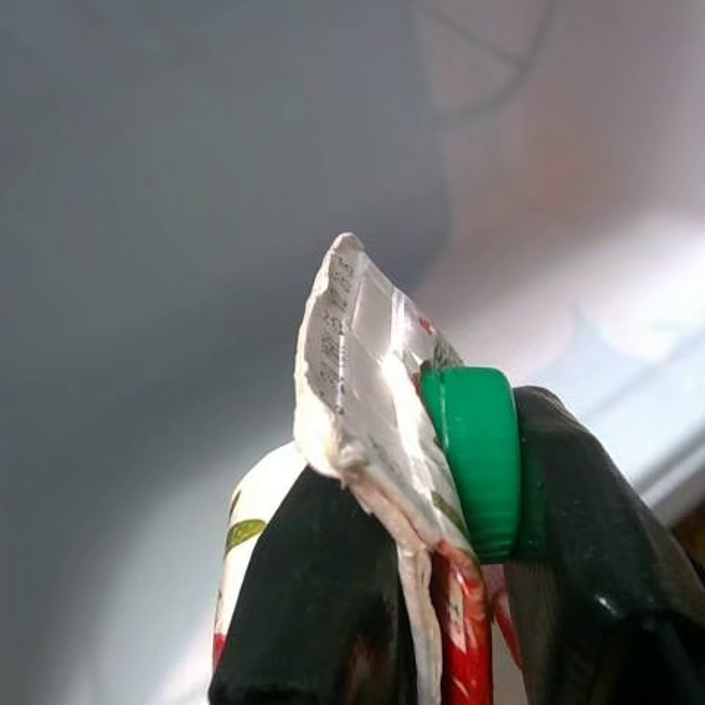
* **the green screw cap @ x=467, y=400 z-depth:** 0.078 metres
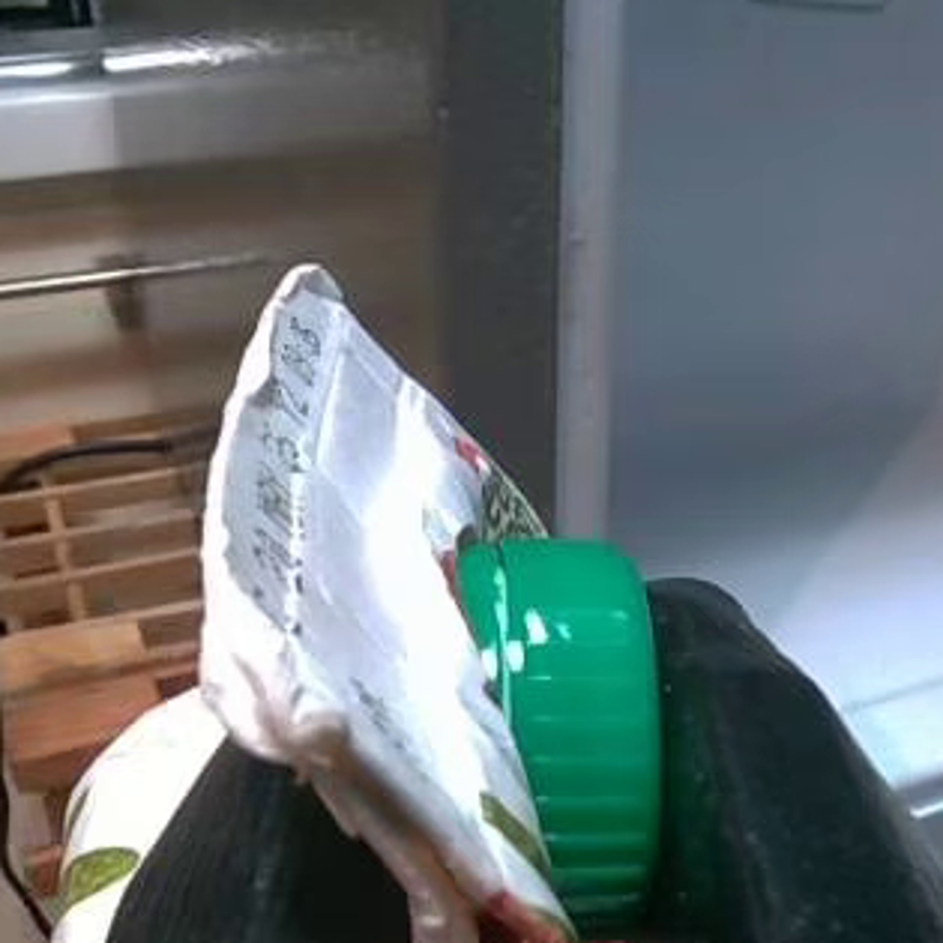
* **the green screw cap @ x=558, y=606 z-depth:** 0.077 metres
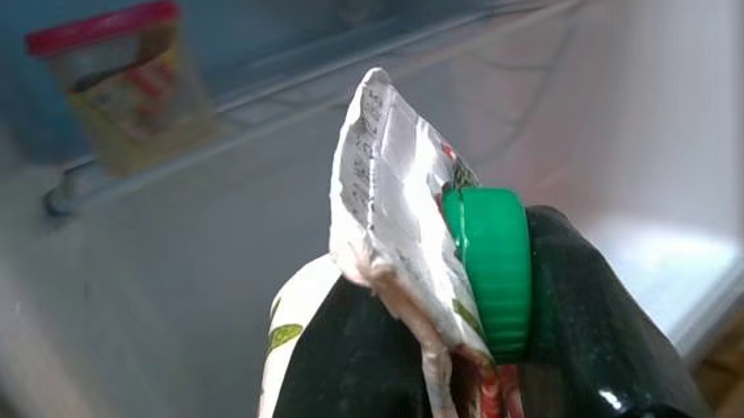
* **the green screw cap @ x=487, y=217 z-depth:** 0.077 metres
